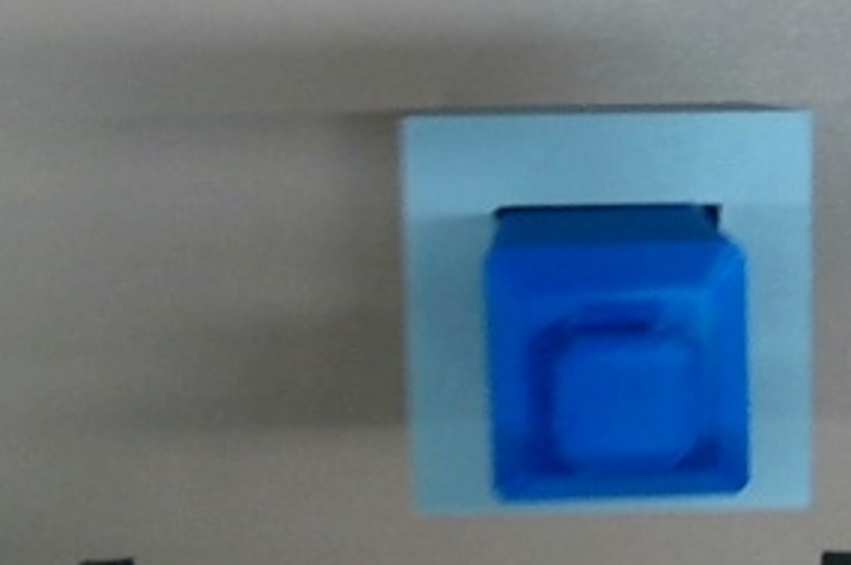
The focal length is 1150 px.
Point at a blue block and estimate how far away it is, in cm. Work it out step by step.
Location: (614, 301)
Edges: (490, 355), (746, 348)
Span in the image = √((746 - 490)² + (355 - 348)²) = 256 px
True span ≈ 4.5 cm
Distance = focal length · true span / span in the image = 1150 · 4.5 / 256 = 20.2 cm
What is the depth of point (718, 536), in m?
0.341
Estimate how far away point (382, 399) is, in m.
0.336
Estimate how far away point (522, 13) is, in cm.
33.0
